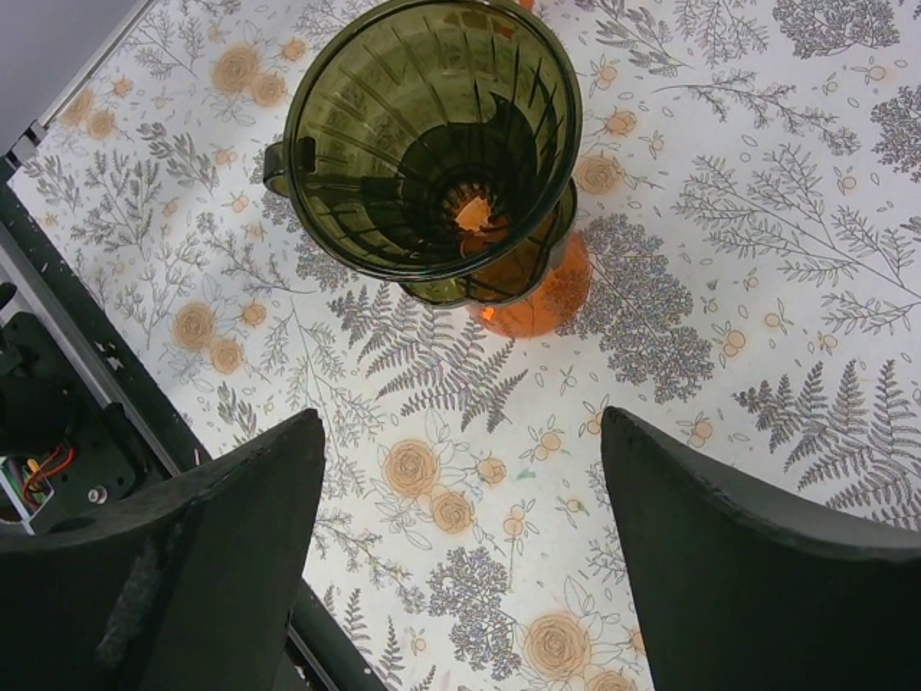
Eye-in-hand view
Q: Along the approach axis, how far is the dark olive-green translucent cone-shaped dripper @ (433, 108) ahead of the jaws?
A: 0.146 m.
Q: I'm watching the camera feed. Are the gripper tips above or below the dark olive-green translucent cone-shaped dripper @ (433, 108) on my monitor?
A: Below.
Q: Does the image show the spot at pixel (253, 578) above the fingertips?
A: No.
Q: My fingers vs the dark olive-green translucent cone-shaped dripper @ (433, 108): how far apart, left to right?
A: Left 0.011 m.
